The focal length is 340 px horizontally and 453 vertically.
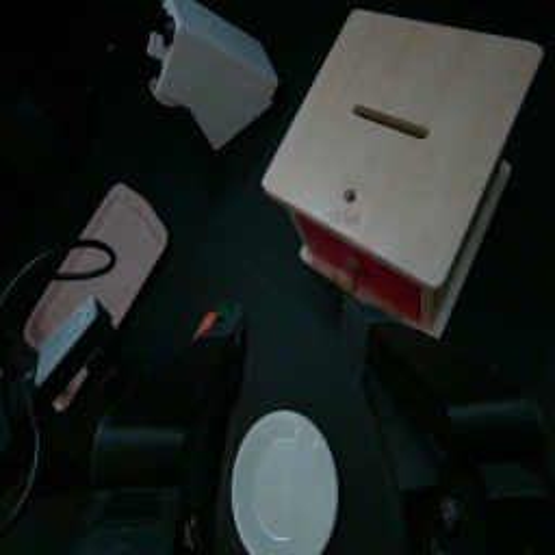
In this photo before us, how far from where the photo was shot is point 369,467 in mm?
289

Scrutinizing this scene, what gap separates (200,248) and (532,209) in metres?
0.358

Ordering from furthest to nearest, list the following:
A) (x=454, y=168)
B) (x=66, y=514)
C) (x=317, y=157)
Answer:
(x=66, y=514), (x=317, y=157), (x=454, y=168)

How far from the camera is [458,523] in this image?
7.5 centimetres

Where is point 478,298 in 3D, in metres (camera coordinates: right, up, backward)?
(0.176, -0.015, -0.299)

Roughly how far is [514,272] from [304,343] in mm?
195

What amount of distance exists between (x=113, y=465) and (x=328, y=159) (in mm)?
218

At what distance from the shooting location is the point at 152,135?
557 mm

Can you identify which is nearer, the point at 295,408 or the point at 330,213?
the point at 330,213

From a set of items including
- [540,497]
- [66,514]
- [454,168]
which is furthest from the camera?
[66,514]

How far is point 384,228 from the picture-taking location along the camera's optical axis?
221mm

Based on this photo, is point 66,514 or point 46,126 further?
point 46,126

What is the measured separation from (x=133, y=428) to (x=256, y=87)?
1.348 ft

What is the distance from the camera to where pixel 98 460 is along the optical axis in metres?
0.070

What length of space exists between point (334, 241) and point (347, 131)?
0.208 ft

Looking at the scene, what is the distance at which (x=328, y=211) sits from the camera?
24.1cm

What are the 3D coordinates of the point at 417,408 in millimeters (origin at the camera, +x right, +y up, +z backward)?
(37, -27, -90)

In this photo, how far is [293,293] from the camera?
36.8cm

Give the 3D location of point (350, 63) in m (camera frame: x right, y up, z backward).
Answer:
(0.057, 0.128, -0.273)

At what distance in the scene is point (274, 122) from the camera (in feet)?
1.502

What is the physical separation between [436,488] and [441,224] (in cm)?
13.9

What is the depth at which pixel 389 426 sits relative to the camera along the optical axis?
114 mm

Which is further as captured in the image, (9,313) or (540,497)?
(9,313)
